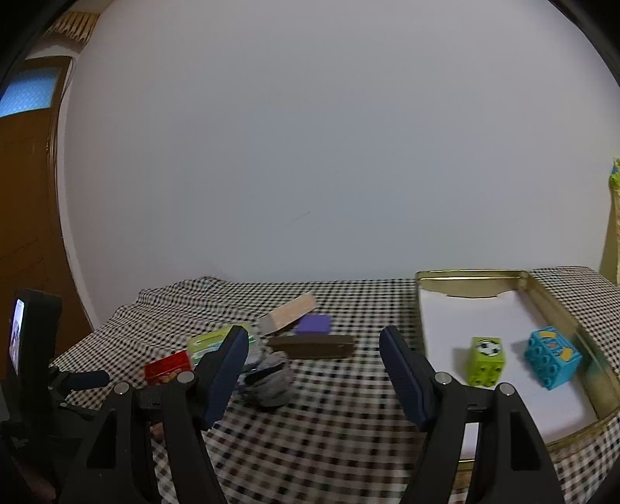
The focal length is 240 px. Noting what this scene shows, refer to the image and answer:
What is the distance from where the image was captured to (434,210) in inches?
15.79

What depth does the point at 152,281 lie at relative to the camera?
65.5 centimetres

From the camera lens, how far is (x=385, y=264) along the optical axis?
0.460 m

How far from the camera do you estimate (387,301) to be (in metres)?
0.335

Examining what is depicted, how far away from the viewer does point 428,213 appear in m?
0.406

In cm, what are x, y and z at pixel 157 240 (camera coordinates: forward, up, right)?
(59.0, 6.9, -45.2)

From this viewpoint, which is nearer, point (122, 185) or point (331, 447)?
point (331, 447)

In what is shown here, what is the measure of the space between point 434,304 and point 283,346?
0.204 meters

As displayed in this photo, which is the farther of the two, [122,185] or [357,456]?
[122,185]

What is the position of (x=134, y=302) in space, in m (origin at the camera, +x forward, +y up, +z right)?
(0.432, -0.089, -0.409)

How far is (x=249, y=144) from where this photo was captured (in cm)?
44.6

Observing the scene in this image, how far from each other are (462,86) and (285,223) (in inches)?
18.60

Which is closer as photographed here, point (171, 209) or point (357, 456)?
point (357, 456)

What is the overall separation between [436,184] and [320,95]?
28.0 centimetres

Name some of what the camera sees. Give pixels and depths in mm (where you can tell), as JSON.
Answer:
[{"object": "purple block", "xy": [315, 324], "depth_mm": 297}, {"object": "gold tin", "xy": [471, 274], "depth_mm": 322}, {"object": "brown door", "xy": [27, 217]}, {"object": "green brick", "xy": [486, 361]}, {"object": "blue brick", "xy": [552, 357]}, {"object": "brown bar", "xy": [311, 346], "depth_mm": 246}]

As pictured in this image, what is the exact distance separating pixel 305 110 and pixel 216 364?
0.463m

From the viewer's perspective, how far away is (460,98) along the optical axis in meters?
0.307

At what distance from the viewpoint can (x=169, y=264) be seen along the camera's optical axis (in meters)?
0.608
